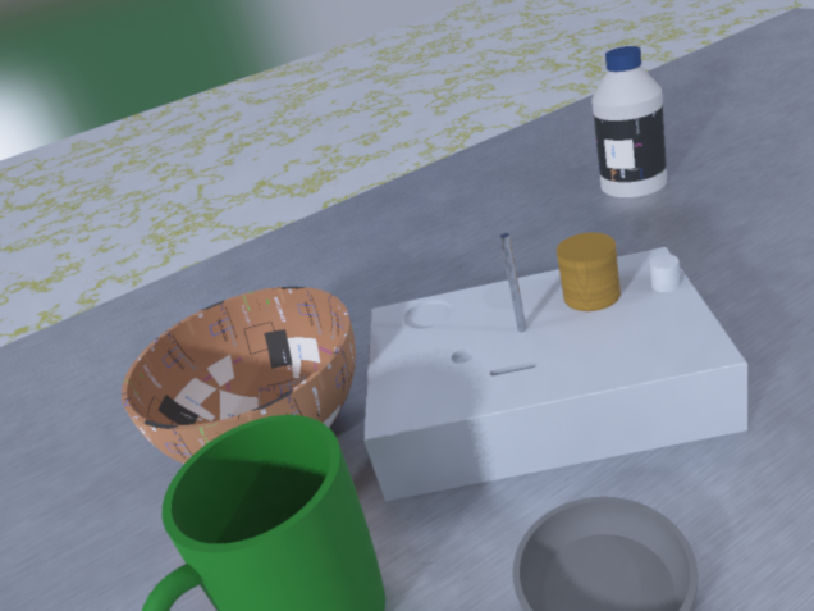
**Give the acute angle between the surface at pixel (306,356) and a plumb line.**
36 degrees

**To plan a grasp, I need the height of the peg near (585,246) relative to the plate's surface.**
4cm

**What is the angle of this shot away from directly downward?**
59 degrees

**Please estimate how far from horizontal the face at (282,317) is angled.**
77 degrees

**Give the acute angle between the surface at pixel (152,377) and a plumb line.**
8 degrees

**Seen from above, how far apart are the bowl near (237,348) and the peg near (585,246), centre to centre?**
22cm

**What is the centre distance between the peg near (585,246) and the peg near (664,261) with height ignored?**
5cm

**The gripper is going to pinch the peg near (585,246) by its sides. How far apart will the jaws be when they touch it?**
4cm

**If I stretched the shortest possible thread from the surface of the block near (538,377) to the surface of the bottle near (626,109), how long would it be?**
18cm

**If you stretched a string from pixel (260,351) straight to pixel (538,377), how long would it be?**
21cm

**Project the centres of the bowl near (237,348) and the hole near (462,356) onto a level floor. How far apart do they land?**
13cm

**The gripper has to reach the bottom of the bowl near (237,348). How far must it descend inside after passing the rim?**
7cm

